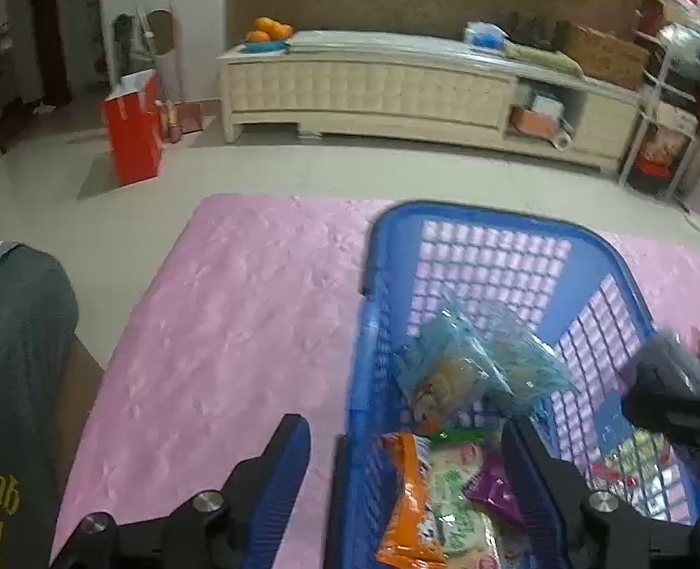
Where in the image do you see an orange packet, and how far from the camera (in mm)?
[405,506], 195 mm

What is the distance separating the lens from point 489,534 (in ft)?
0.64

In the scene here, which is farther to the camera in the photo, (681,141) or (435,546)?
(681,141)

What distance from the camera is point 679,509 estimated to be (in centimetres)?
12.9

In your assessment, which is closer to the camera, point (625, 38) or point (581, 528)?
point (581, 528)

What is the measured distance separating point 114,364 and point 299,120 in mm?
1423

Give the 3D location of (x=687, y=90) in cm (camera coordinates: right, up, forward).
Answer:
(137.4, 87.1, 113.5)

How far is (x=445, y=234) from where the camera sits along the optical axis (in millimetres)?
282

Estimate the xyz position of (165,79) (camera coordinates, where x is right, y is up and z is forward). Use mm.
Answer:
(-923, 997, 1667)

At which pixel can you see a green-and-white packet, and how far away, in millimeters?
(463, 534), 197 millimeters

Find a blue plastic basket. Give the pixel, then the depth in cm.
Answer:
(463, 214), 27.2 cm

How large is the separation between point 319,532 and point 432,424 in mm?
110

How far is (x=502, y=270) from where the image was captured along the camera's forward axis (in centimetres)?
29.4

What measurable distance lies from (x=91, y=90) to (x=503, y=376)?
11.839ft

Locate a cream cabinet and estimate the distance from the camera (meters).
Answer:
(397, 94), 1.440 meters

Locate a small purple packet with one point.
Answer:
[498, 490]

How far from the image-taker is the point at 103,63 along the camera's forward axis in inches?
96.22

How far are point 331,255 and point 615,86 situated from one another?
1.60 m

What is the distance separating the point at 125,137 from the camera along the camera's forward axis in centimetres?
127.3

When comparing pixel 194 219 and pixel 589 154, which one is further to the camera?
pixel 589 154

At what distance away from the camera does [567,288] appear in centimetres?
28.6

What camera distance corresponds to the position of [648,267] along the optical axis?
0.43 metres
